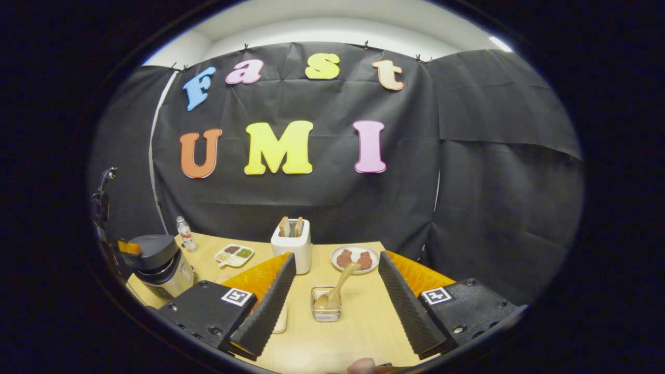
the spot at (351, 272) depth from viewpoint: 15.0 inches
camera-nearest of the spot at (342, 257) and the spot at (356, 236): the spot at (342, 257)
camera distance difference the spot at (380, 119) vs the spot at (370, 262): 9.6 inches
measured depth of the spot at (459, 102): 25.1 inches
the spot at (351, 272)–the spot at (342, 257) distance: 10.4 inches
